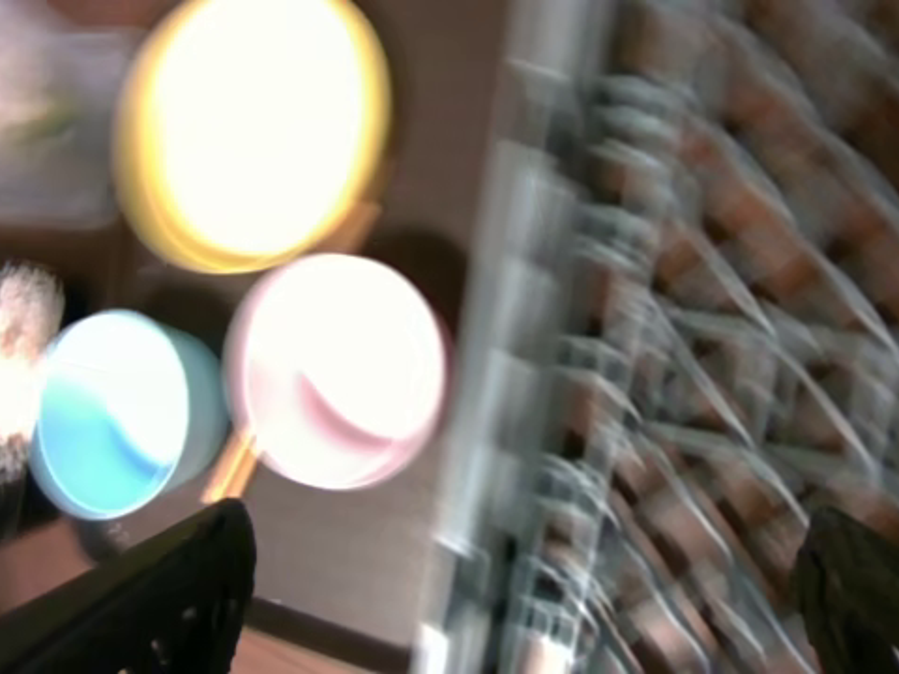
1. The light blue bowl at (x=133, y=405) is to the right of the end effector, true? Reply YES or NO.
NO
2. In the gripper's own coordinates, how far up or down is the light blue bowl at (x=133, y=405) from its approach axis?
down 13.8cm
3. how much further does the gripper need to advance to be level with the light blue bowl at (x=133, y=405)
~27.0cm
